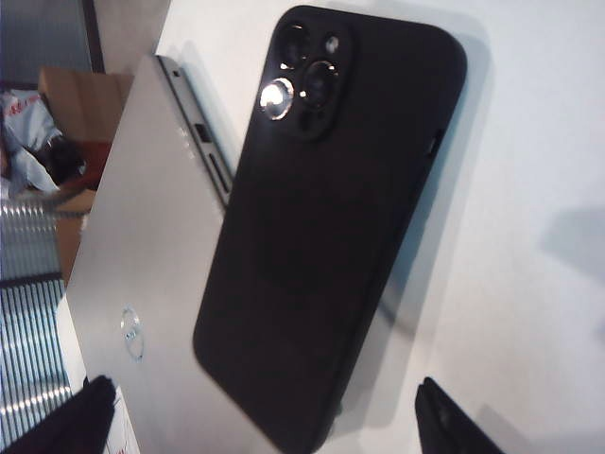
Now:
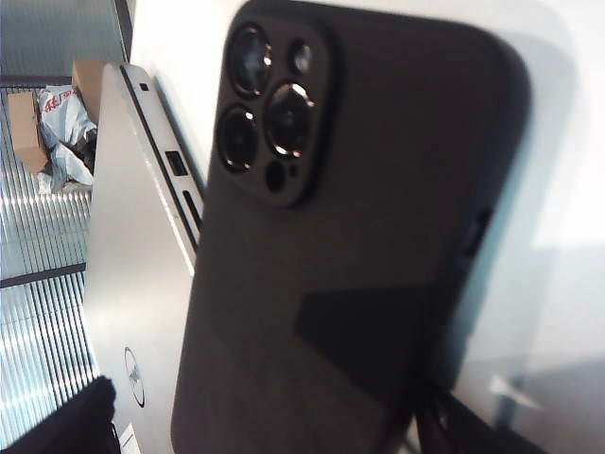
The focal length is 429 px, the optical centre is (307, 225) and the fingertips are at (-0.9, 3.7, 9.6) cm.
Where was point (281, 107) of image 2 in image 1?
[313, 76]
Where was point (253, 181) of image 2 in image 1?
[289, 125]
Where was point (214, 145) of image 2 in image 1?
[255, 106]
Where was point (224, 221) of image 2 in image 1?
[261, 158]
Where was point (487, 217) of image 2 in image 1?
[440, 137]
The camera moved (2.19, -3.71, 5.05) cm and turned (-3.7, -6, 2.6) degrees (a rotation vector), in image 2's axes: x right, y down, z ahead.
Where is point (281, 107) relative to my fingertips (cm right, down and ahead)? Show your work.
Same point in image 1: (313, 76)
Lens distortion: small
With the camera's turn undone = (313, 76) rotated by (3.7, 6, -2.6) degrees = (351, 42)
Shift in x = 351 - 281 = 70 px
Pixels from centre = 351 - 307 = 44 px
Depth = (focal length · move right - pixels from centre · move ahead) / shift = (429 · 2.19 - 44 · 5.05) / 70 = (939.51 - 222.2) / 70 = 717.31 / 70 = 10.2 cm
Right of the camera = (x - centre x) · depth / focal length = (281 - 307) · 10.2 / 429 = -0.6 cm
Down from the camera = (y - centre y) · depth / focal length = (107 - 225) · 10.2 / 429 = -2.8 cm
From the fingertips = (right, down, depth) - fingertips = (-0.6, -2.8, 10.2) - (-0.9, 3.7, 9.6) = (0.3, -6.5, 0.6) cm
Between the fingers? no
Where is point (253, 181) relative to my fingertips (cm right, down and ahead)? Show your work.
Same point in image 1: (289, 125)
Lens distortion: small
With the camera's turn undone = (289, 125) rotated by (3.7, 6, -2.6) degrees = (329, 95)
Shift in y = 95 - 181 = -86 px
Pixels from centre = 95 - 225 = -130 px
Depth = (focal length · move down - pixels from centre · move ahead) / shift = (429 · (-3.71) - (-130) · 5.05) / (-86) = (-1591.59 - (-656.5)) / (-86) = -935.09 / (-86) = 10.9 cm
Right of the camera = (x - centre x) · depth / focal length = (253 - 307) · 10.9 / 429 = -1.4 cm
Down from the camera = (y - centre y) · depth / focal length = (181 - 225) · 10.9 / 429 = -1.1 cm
From the fingertips = (right, down, depth) - fingertips = (-1.4, -1.1, 10.9) - (-0.9, 3.7, 9.6) = (-0.5, -4.8, 1.3) cm
Between the fingers? no
